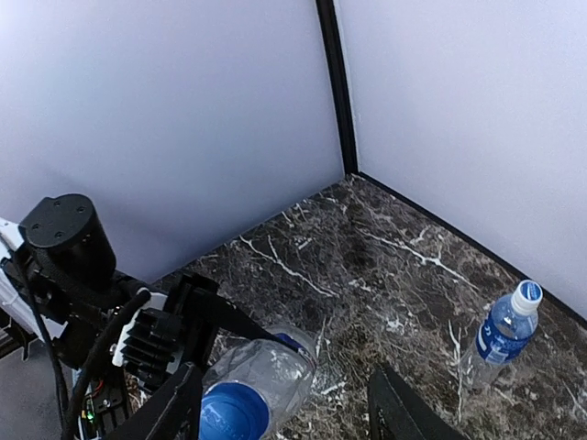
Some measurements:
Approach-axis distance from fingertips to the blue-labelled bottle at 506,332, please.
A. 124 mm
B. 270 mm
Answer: A. 124 mm
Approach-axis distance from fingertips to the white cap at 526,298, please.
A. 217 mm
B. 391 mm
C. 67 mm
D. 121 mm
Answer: D. 121 mm
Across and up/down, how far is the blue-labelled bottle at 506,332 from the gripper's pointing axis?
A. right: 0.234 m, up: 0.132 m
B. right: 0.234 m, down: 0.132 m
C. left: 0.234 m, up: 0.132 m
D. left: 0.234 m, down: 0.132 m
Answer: B. right: 0.234 m, down: 0.132 m
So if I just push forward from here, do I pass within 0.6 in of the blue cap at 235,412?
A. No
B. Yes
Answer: A. No
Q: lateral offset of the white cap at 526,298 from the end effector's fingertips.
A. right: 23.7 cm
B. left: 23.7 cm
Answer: A. right: 23.7 cm
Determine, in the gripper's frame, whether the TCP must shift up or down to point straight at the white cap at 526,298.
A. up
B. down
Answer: B. down
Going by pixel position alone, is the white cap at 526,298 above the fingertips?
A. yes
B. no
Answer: A. yes
